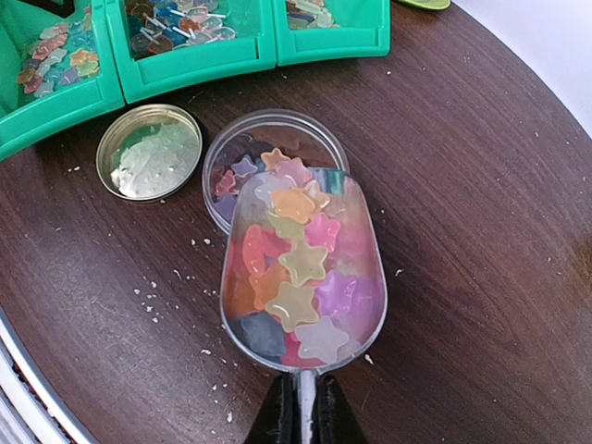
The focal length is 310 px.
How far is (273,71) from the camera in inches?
10.60

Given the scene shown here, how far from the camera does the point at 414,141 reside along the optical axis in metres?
0.272

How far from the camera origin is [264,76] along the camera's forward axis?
266 millimetres

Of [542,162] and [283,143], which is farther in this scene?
[542,162]

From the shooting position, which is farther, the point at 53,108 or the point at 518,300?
the point at 518,300

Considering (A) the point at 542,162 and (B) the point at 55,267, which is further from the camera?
(A) the point at 542,162

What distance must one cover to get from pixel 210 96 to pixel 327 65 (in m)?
0.120

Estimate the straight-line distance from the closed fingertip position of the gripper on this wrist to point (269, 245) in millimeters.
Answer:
53

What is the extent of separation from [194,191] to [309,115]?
0.379 feet

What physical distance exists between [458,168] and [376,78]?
122mm

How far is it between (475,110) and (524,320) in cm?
23.3

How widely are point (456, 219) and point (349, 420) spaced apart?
9.10 inches

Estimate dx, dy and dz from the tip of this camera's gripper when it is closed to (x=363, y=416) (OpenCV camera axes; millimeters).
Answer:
(43, 85, 97)

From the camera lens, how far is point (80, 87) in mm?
167

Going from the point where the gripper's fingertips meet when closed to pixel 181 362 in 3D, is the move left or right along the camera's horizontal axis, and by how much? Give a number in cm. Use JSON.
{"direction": "left", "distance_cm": 8.0}

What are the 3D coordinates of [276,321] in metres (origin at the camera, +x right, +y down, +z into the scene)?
(-0.008, 0.033, 0.099)

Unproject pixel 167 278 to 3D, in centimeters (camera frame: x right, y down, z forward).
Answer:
(-9.0, 4.0, 19.7)

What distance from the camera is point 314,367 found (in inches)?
3.26

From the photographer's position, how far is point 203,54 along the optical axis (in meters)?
0.200

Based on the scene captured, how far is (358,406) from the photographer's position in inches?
7.54

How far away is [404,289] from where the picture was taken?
0.224 meters

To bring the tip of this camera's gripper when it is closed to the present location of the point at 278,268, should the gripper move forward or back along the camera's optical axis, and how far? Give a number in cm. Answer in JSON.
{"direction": "forward", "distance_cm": 2.0}

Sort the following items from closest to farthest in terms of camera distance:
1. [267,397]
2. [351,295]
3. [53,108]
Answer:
[267,397] → [351,295] → [53,108]

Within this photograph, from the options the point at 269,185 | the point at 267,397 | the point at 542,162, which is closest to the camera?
the point at 267,397

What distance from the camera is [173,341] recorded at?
0.185 metres

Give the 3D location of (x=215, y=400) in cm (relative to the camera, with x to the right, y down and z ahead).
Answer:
(-5.6, 11.9, 17.7)

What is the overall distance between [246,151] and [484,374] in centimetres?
25.7
